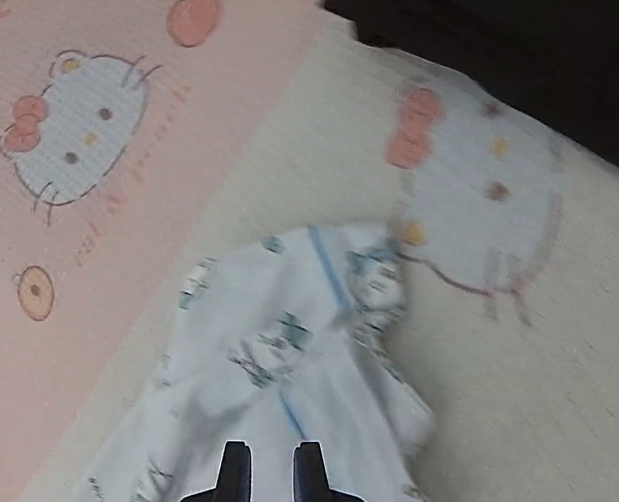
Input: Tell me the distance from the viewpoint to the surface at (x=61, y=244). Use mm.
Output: 470 mm
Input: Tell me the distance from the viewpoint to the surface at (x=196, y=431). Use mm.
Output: 242 mm
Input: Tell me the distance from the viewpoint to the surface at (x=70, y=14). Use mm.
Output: 442 mm
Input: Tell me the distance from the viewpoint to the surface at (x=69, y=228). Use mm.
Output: 468 mm
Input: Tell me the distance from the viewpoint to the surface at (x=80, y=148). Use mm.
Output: 472 mm
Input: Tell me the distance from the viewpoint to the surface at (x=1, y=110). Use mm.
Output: 451 mm
